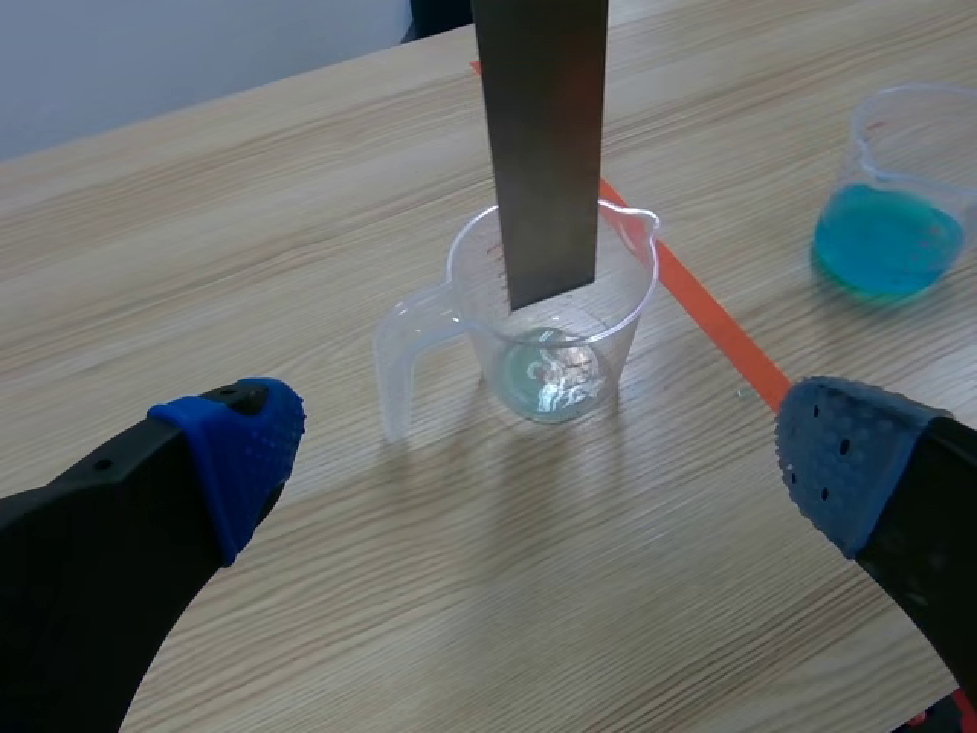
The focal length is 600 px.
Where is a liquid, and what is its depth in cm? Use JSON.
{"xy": [887, 243], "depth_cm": 32.1}
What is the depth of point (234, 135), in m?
0.48
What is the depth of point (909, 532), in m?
0.08
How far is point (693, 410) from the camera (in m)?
0.32
